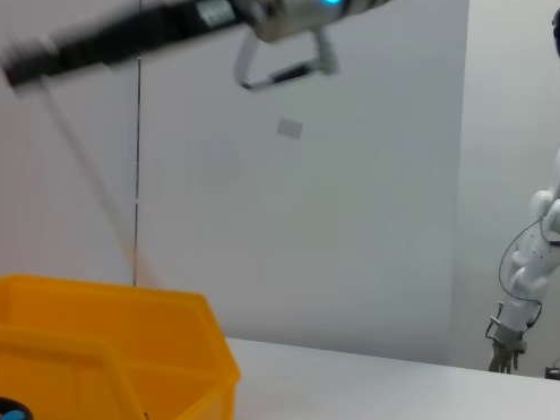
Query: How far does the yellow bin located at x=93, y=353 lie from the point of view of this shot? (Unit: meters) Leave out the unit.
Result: 0.425
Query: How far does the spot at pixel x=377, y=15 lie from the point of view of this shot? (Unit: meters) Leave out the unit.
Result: 0.815
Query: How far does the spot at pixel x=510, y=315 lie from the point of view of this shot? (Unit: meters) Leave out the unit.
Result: 1.928
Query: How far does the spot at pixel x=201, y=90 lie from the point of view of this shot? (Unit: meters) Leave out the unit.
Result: 0.864
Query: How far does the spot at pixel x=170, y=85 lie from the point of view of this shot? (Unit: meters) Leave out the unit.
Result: 0.871
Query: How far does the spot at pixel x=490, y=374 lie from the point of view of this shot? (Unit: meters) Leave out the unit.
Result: 0.759
